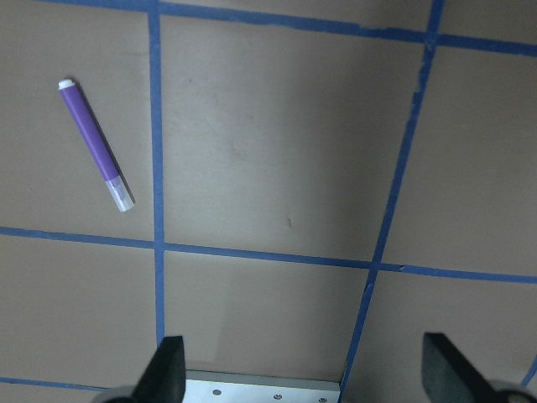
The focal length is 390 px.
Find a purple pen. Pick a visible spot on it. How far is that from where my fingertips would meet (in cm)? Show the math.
Where the fingertips would meet: at (300, 342), depth: about 16.0 cm
Purple pen: at (70, 91), depth: about 34.8 cm
Forward = object depth - fingertip depth = 34.8 - 16.0 = 18.8 cm
Right of the fingertips: about -19.2 cm
Down from the fingertips: about -15.7 cm
Straight-line distance = sqrt(forward^2 + right^2 + down^2) = sqrt(18.8^2 + (-19.2)^2 + (-15.7)^2) = 31.1 cm
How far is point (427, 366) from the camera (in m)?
0.141
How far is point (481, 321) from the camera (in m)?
0.476
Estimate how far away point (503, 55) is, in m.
0.344
